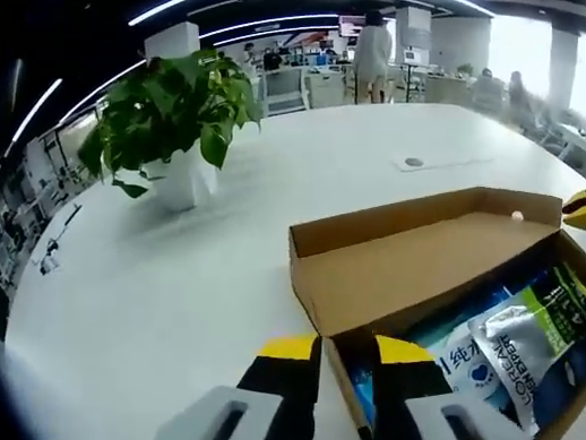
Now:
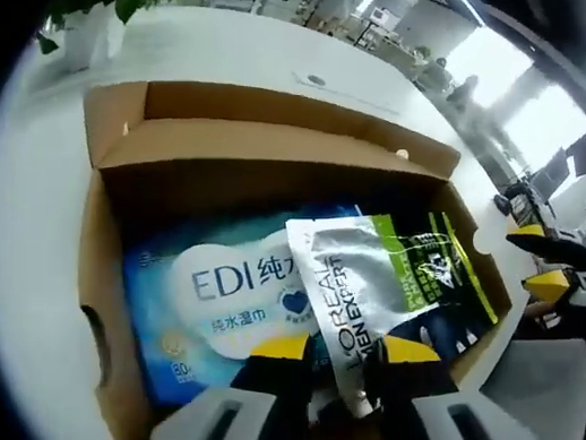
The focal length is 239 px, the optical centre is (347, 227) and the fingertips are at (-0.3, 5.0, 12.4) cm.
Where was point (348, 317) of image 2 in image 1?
[519, 373]
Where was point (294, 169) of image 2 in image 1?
[457, 288]
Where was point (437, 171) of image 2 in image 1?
[549, 223]
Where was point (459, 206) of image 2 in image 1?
[574, 248]
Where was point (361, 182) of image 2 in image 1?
[501, 268]
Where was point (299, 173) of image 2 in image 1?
[460, 288]
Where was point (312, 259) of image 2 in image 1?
[490, 342]
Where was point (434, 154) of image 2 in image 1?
[542, 207]
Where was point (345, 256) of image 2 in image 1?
[508, 330]
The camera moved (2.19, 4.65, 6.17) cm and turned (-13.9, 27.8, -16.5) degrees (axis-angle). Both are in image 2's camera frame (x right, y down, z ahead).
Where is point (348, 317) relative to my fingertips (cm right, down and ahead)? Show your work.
Same point in image 1: (519, 373)
Lens distortion: too large to triangulate
Depth ≈ 12.3 cm
Right of the camera ≈ 0.0 cm
Down from the camera ≈ 4.9 cm
From the fingertips = (right, down, depth) - fingertips = (0.0, 4.9, 12.3) - (-0.3, 5.0, 12.4) = (0.3, -0.1, -0.1) cm
Between the fingers? yes
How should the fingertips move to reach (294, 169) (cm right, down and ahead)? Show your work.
Same point in image 1: (457, 288)
Lens distortion: too large to triangulate
Depth ≈ 13.2 cm
Right of the camera = (x - centre x) * depth / focal length = (294 - 347) * 13.2 / 239 = -2.9 cm
Down from the camera = (y - centre y) * depth / focal length = (169 - 227) * 13.2 / 239 = -3.2 cm
From the fingertips = (right, down, depth) - fingertips = (-2.9, -3.2, 13.2) - (-0.3, 5.0, 12.4) = (-2.6, -8.2, 0.8) cm
Between the fingers? no
